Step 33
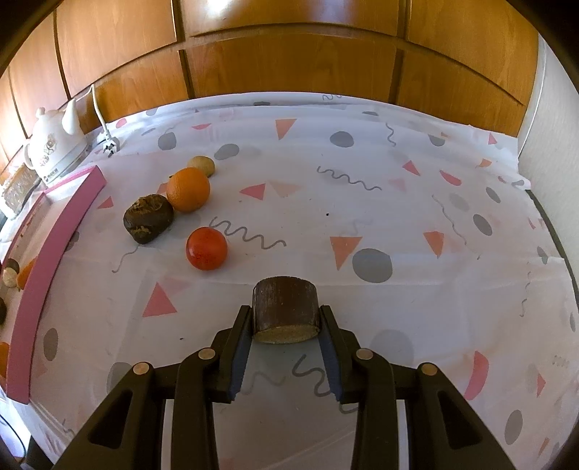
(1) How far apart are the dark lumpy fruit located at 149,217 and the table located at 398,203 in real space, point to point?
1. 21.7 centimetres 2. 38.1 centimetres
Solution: 1
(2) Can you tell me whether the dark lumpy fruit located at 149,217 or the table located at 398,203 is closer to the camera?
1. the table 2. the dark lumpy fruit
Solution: 2
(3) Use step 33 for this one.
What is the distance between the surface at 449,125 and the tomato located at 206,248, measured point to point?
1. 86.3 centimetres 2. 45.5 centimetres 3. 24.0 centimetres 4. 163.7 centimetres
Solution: 2
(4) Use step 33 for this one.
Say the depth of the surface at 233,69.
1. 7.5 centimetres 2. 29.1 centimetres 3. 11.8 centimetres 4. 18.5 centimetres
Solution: 2
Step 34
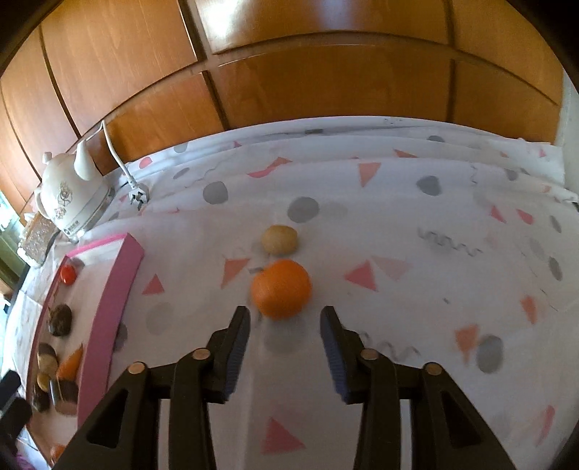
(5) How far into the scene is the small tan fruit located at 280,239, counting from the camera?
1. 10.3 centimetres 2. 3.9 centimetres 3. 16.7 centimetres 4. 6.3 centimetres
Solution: 3
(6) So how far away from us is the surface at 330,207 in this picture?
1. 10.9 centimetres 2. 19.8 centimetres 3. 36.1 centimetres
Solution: 2
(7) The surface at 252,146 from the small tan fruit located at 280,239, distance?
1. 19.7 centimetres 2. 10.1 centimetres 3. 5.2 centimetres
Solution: 1
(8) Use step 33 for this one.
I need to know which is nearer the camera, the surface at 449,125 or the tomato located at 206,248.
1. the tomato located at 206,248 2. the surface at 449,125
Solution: 1
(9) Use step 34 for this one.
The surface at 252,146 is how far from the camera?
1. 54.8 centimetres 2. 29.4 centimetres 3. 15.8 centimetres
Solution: 2
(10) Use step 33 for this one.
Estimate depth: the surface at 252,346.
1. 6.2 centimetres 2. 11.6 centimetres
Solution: 2
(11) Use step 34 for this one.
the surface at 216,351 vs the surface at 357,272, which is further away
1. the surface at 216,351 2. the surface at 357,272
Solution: 2
